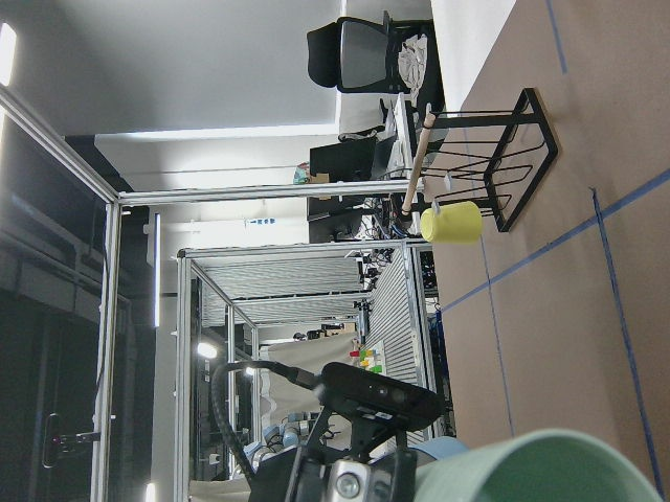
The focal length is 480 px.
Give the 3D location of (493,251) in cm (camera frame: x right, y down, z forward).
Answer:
(30.9, 0.4, 95.2)

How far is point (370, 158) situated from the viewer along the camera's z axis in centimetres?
231.4

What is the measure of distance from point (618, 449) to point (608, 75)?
448mm

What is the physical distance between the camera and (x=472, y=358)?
1122 mm

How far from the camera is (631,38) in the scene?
0.52 metres

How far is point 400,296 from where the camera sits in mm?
2162

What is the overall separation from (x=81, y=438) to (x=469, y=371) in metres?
0.96

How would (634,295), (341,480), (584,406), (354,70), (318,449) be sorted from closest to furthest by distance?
(341,480), (318,449), (634,295), (584,406), (354,70)

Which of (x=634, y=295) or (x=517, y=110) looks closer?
(x=634, y=295)

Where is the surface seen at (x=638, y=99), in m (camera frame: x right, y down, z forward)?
(0.322, -0.160, 0.514)

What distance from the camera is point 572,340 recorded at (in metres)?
0.68

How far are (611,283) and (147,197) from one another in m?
1.21

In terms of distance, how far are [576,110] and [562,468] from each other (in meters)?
0.55

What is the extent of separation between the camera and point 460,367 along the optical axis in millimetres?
1233

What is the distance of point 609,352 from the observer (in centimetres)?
59.4

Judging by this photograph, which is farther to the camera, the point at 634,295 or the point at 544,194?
the point at 544,194

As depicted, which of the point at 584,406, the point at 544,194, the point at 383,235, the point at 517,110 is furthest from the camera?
the point at 383,235

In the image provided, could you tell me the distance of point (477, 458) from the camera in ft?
0.56

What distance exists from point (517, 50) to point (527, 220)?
278mm

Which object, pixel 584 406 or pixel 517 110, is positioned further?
pixel 517 110

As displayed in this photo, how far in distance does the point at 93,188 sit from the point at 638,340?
1226mm

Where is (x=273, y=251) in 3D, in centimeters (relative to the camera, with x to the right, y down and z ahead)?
(-27.7, 0.9, 214.7)

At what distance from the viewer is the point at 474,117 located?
715mm
